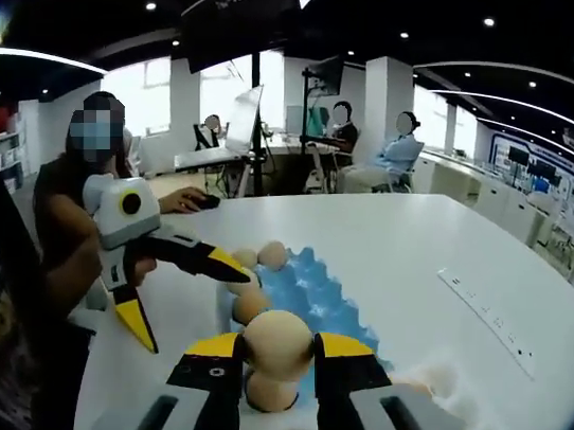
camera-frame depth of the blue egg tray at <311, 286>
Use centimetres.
About 27.6 centimetres.
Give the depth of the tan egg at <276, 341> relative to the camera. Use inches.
About 3.7 inches.
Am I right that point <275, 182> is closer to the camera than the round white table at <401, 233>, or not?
No.
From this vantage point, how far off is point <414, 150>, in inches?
About 72.0 inches.
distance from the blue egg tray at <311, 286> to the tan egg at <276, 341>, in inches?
About 7.4 inches.
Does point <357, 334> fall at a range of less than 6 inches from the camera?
No.
